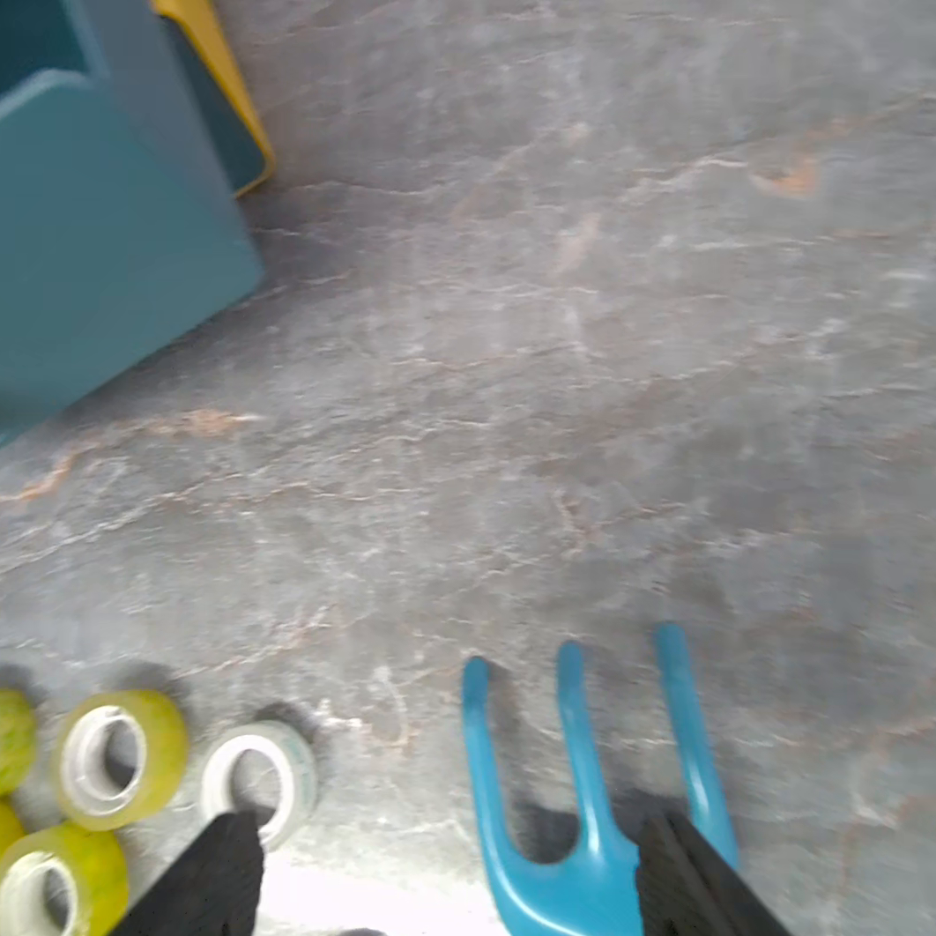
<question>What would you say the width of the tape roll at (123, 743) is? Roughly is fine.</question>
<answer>It measures about 5 centimeters.</answer>
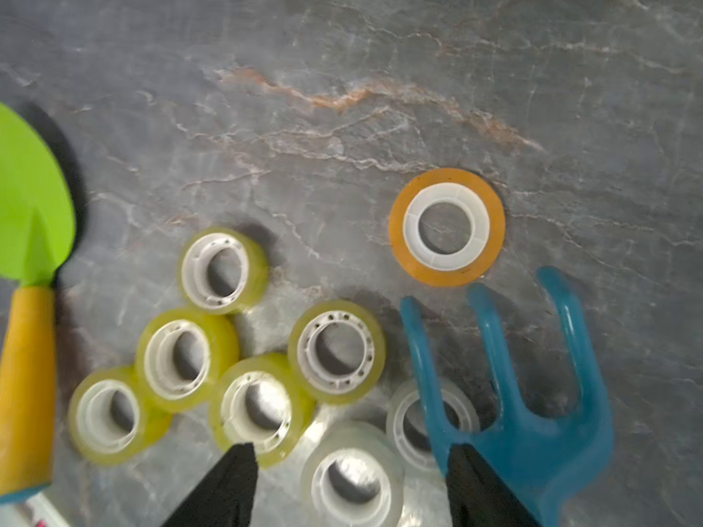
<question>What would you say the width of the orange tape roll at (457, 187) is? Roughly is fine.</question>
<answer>It measures about 5 centimeters.</answer>
